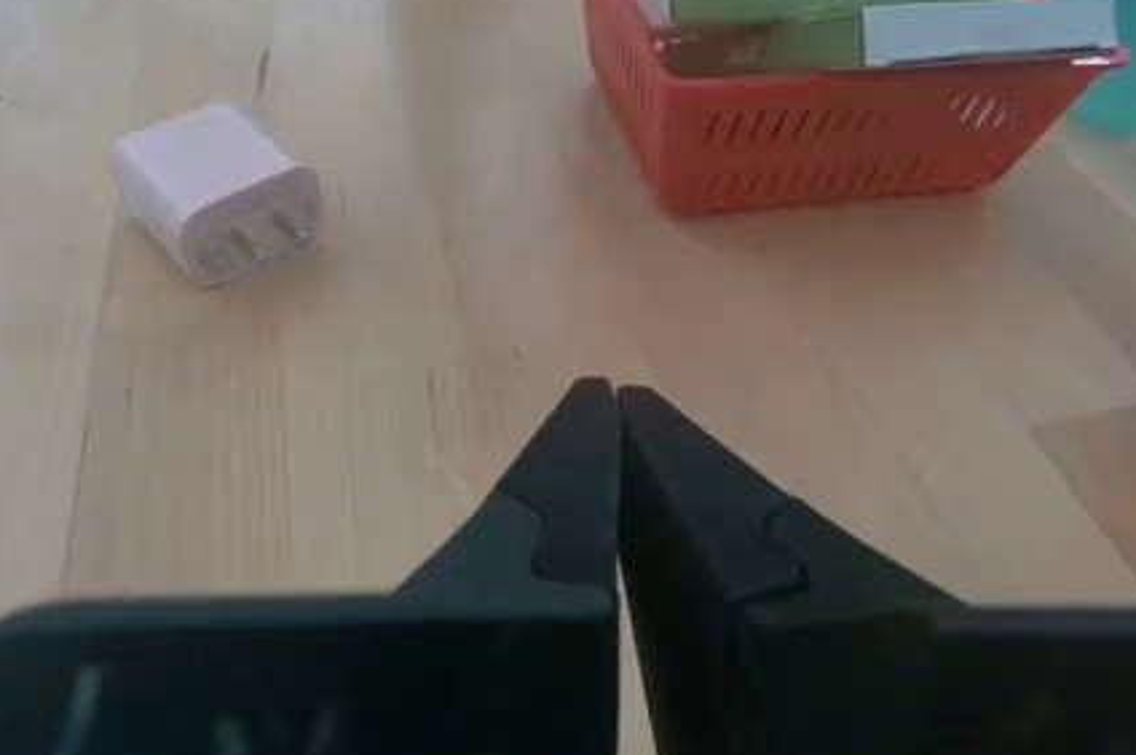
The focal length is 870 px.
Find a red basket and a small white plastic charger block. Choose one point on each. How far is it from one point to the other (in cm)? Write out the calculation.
Red basket: pixel (810, 135), depth ≈ 25.3 cm
Small white plastic charger block: pixel (221, 194), depth ≈ 22.6 cm
Gap across the image ≈ 16.2 cm
Depth gap = 25.3 - 22.6 = 2.7 cm
Total distance = √(gap across the image² + depth gap²) = √(16.2² + 2.7²) = 16.4 cm
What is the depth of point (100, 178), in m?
0.265
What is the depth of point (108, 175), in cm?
26.7
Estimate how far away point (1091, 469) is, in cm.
21.9
